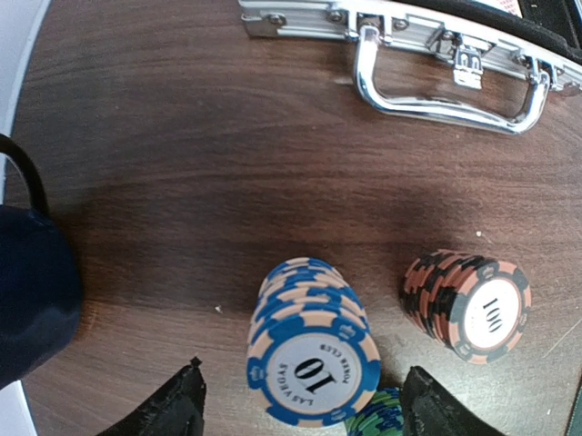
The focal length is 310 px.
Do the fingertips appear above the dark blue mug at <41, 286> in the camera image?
no

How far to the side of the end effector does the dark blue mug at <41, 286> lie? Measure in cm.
11.1 to the left

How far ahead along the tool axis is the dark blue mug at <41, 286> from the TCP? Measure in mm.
14

